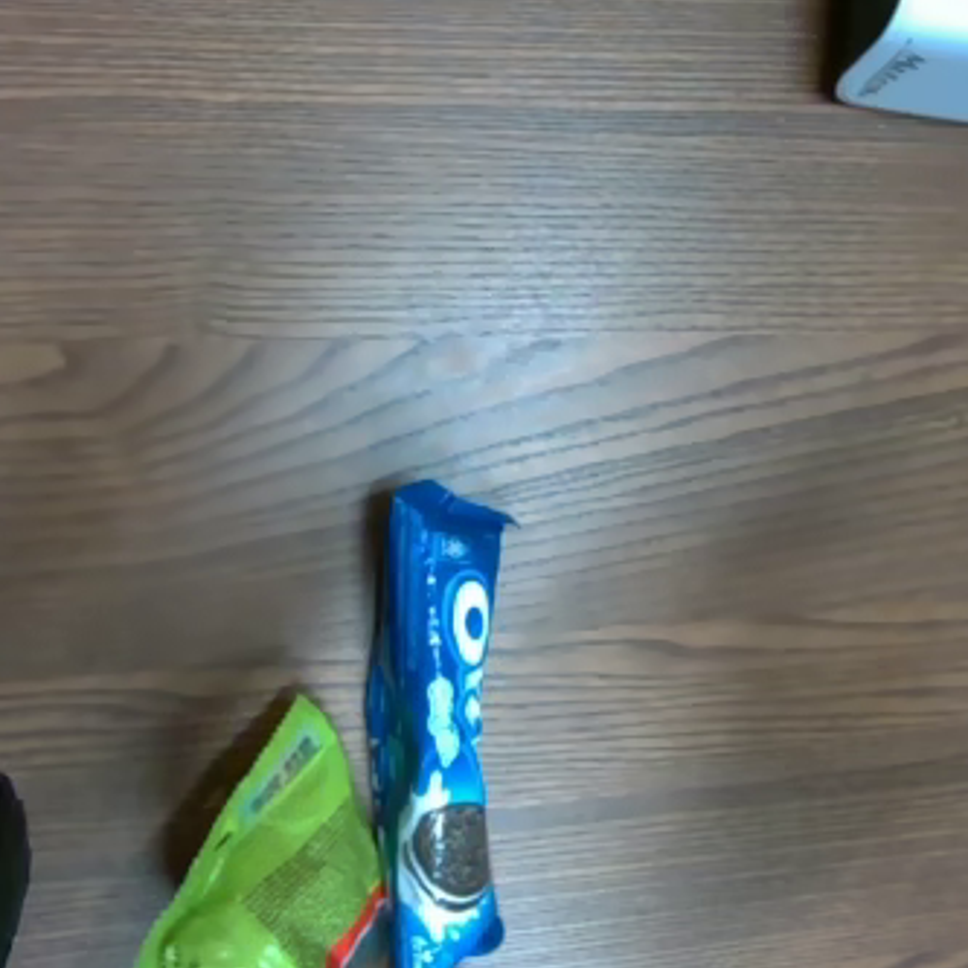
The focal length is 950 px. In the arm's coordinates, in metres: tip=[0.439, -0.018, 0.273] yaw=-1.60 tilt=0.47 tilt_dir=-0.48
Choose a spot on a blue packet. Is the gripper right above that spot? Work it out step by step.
Blue packet: at (443, 530)
Where the gripper would land: (350, 553)
Error right in the picture: about 0.031 m
Error up in the picture: about 0.011 m
Picture right, in the arm's axes = (cos(yaw), sin(yaw)) = (cos(-1.60), sin(-1.60)) = (-0.029, -1.000)
Picture up, in the arm's axes = (-sin(yaw), cos(yaw)) = (1.000, -0.029)
Move = error right * picture right + error up * picture up = 0.031 * (-0.029, -1.000) + 0.011 * (1.000, -0.029) = (0.010, -0.031) m
Target = tip + move = (0.439, -0.018) + (0.010, -0.031) = (0.449, -0.049) m
Distance to move = sqrt(0.010^2 + (-0.031)^2) = 0.033 m
Lined up (within 0.02 m)? 0.033 >= 0.02, so no
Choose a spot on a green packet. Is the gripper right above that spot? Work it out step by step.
Green packet: at (263, 946)
Where the gripper would land: (350, 553)
Error right in the picture: about -0.032 m
Error up in the picture: about -0.119 m
Picture right, in the arm's axes = (cos(yaw), sin(yaw)) = (cos(-1.60), sin(-1.60)) = (-0.029, -1.000)
Picture up, in the arm's axes = (-sin(yaw), cos(yaw)) = (1.000, -0.029)
Move = error right * picture right + error up * picture up = -0.032 * (-0.029, -1.000) + (-0.119) * (1.000, -0.029) = (-0.118, 0.035) m
Target = tip + move = (0.439, -0.018) + (-0.118, 0.035) = (0.321, 0.017) m
Distance to move = sqrt((-0.118)^2 + 0.035^2) = 0.123 m
Lined up (within 0.02 m)? 0.123 >= 0.02, so no
